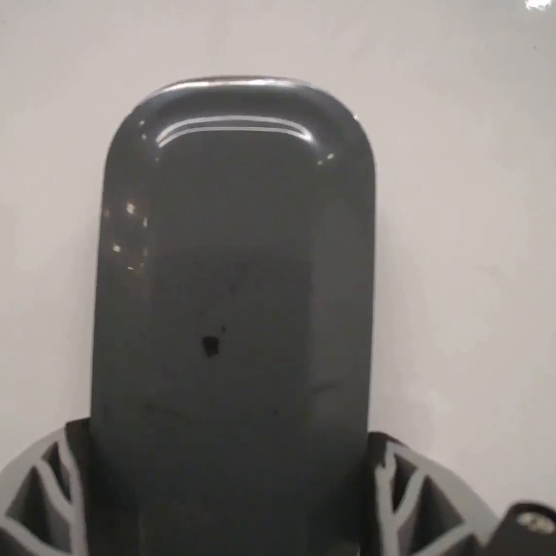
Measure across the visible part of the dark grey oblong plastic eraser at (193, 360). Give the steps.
True size ≈ 5.8 cm
Endpoints: (93, 356), (369, 369)
Size in pixels = √((369 - 93)² + (369 - 356)²) = 276 px
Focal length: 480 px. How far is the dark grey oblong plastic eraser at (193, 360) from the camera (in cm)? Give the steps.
Distance = focal length × true size / size in pixels = 480 × 5.8 / 276 = 10.1 cm
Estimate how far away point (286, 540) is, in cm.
9.9
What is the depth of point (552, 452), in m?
0.113
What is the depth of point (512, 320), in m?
0.114
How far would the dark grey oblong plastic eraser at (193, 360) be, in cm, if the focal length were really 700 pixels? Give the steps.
Distance = focal length × true size / size in pixels = 700 × 5.8 / 276 = 14.7 cm
